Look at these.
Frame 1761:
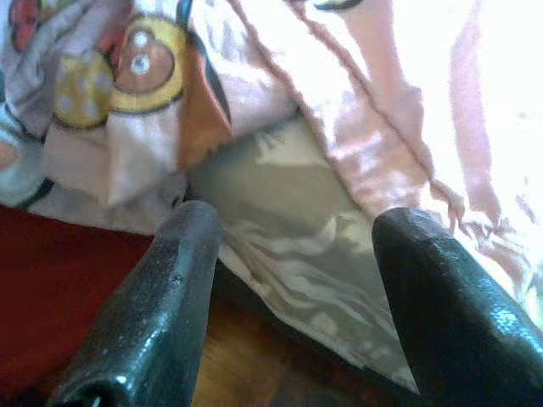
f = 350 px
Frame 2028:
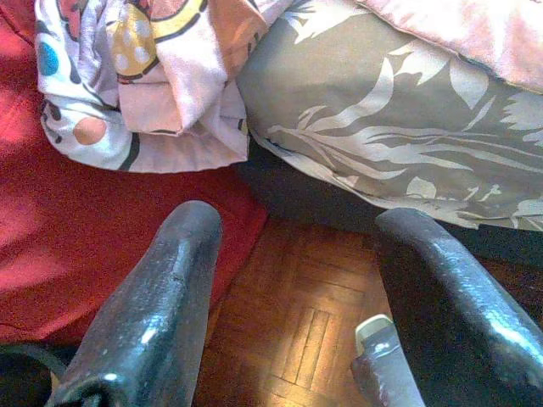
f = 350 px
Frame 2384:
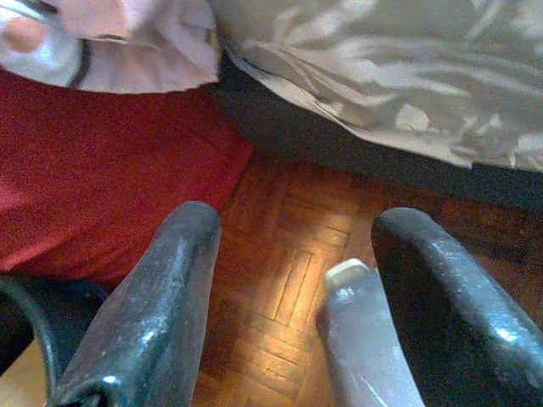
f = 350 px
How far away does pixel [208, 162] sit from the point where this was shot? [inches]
22.4 inches

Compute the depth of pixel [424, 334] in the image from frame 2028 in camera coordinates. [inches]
2.9 inches

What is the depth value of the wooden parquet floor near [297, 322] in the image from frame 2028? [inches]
23.7 inches

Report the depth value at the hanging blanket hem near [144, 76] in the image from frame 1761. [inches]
9.3 inches

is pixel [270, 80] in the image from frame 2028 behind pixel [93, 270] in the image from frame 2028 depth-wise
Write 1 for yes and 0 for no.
0

